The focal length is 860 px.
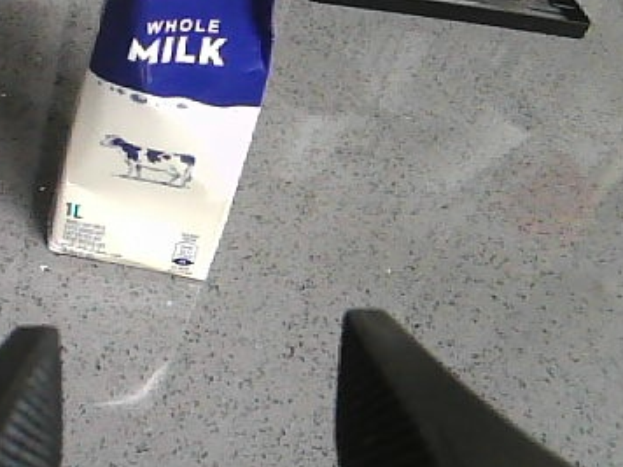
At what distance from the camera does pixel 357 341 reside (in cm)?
10.9

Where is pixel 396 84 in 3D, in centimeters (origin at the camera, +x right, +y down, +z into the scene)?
(5.5, -9.7, 56.1)

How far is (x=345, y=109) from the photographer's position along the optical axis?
52.6 cm

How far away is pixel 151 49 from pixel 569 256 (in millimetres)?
286

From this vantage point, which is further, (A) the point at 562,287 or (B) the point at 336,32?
(B) the point at 336,32

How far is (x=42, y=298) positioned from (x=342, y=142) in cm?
21.0

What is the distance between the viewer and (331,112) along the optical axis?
0.519 metres

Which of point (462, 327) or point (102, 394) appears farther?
point (462, 327)

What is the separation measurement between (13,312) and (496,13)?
0.442 m

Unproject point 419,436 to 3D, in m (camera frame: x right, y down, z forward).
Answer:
(0.010, 0.020, 0.088)

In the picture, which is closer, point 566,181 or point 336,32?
point 566,181

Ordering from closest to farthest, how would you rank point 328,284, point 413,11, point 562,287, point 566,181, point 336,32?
point 328,284 → point 562,287 → point 566,181 → point 336,32 → point 413,11

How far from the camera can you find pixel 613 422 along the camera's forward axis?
0.413m

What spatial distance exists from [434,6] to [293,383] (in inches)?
14.04

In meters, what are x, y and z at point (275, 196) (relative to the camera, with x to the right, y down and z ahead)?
(-0.019, -0.019, 0.451)

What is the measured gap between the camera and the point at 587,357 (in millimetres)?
437

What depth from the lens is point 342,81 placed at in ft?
1.790

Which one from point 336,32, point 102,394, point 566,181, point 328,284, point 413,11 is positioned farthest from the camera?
point 413,11

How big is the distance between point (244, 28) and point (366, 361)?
0.220 metres

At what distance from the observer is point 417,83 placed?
0.570 metres

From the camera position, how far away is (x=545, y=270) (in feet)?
1.557

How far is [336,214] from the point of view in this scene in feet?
1.501

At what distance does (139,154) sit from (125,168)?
11 mm
